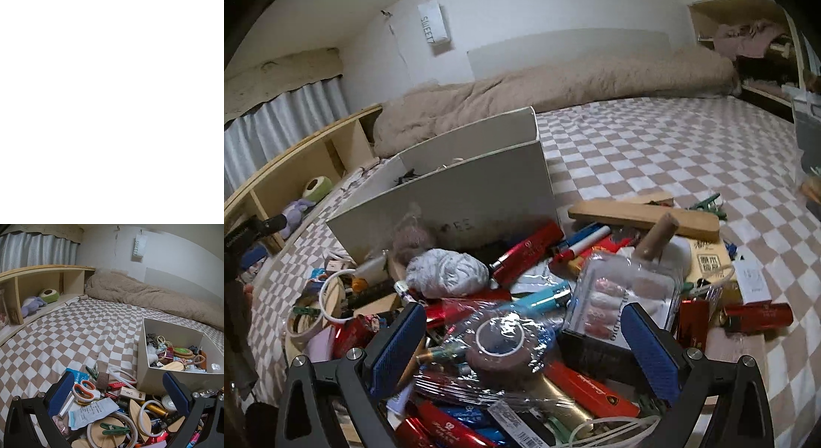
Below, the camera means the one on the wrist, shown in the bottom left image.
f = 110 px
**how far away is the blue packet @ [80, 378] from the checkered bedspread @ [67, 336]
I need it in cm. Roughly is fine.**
approx 21 cm

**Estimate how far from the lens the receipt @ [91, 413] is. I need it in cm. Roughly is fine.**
Its depth is about 15 cm.

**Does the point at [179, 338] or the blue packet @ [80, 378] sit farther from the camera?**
The point at [179, 338] is the farther one.

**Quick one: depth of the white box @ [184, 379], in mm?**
Estimated at 167 mm.

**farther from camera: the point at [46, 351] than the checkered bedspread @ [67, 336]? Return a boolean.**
false

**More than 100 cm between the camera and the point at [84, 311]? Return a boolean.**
false

